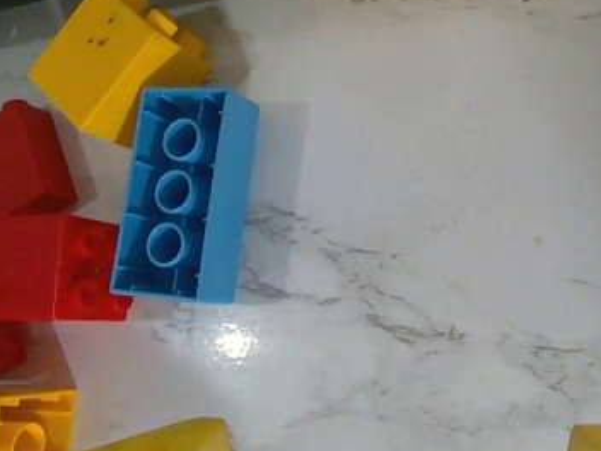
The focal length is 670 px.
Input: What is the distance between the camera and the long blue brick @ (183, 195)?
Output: about 21.5cm
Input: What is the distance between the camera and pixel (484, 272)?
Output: about 18.6cm
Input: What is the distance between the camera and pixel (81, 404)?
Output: about 23.7cm
